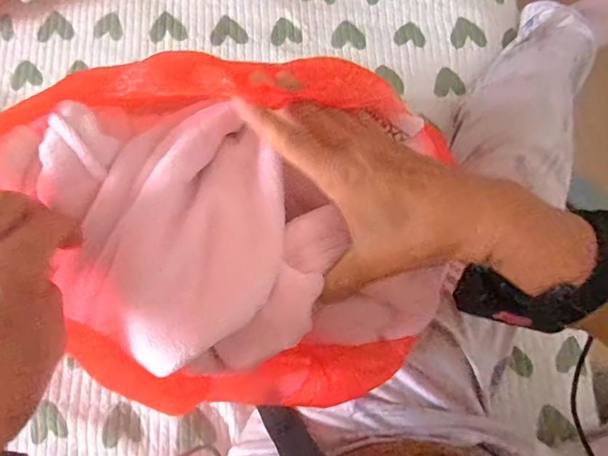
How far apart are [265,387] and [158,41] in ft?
1.655

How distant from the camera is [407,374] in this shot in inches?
17.77

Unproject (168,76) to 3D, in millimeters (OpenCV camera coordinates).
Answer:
(-93, -103, 302)

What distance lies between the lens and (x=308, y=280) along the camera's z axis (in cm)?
29.6

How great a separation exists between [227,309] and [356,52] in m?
0.497

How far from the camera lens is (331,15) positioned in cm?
66.8

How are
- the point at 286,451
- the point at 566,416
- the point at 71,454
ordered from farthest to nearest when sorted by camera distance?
the point at 566,416
the point at 71,454
the point at 286,451

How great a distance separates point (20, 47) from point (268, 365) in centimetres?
58.7

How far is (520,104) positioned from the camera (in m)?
0.584

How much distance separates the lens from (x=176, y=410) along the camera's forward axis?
0.318 metres

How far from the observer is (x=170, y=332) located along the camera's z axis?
0.273 metres

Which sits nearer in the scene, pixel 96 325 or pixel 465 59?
pixel 96 325

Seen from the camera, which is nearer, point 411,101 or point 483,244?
point 483,244

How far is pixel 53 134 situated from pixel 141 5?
0.458 m

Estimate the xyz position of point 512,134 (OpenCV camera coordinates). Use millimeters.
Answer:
(234, -107, 555)

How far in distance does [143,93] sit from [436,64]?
490 mm

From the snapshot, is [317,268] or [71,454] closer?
[317,268]

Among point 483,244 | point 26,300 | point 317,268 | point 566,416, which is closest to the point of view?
point 26,300

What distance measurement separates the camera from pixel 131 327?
0.920 ft

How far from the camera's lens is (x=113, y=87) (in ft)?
0.987

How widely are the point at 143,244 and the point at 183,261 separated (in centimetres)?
2.7

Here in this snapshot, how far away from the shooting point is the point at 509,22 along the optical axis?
28.01 inches

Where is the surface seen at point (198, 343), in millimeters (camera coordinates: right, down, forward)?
(-64, 69, 276)
